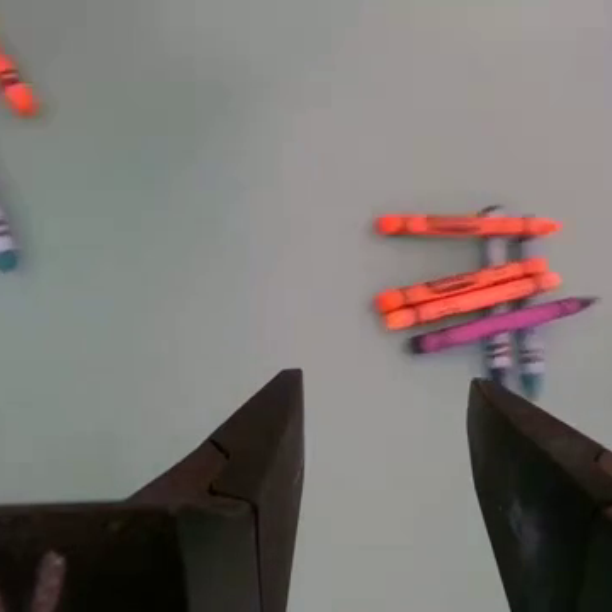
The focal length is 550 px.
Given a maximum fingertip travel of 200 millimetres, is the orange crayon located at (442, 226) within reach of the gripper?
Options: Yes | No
Yes
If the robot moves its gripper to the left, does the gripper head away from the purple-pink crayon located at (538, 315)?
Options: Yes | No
Yes
